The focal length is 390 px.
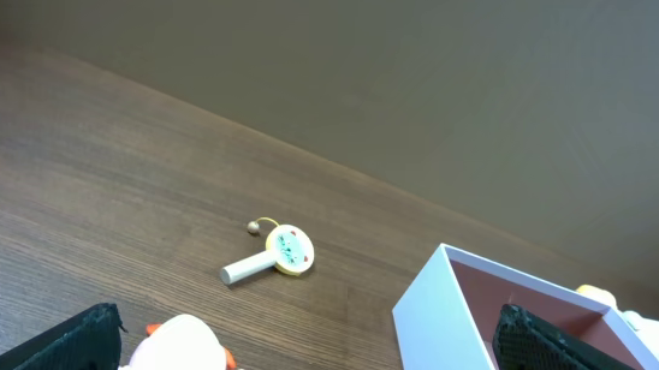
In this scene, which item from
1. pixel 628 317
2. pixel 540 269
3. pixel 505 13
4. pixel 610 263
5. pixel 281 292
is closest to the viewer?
pixel 281 292

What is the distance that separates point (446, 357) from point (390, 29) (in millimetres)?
420

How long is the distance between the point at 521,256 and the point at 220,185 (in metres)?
0.472

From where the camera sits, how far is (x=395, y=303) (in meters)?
0.395

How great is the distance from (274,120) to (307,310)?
1.124 ft

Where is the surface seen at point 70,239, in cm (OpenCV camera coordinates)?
(-20.2, 4.3, 29.2)

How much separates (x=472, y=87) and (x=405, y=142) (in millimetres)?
121

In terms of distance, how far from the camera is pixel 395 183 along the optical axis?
645mm

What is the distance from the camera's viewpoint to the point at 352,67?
22.03 inches

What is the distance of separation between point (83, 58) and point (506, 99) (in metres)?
0.627

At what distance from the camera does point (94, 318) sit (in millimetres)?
82

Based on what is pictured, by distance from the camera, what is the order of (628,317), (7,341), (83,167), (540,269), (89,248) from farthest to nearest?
(540,269), (628,317), (83,167), (89,248), (7,341)

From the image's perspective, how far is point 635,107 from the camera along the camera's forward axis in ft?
1.882

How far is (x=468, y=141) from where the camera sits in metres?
0.606

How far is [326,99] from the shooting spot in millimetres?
582

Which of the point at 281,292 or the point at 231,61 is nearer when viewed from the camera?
the point at 281,292

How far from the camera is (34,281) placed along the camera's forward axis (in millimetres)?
251

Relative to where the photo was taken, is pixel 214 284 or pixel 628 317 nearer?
pixel 214 284

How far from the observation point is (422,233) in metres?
0.549

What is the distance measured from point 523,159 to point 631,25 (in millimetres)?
213

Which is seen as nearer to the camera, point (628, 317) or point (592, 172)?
point (628, 317)

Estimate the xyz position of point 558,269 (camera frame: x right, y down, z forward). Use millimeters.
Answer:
(368, 137, 641)

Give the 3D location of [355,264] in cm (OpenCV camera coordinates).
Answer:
(2.7, 8.6, 42.2)
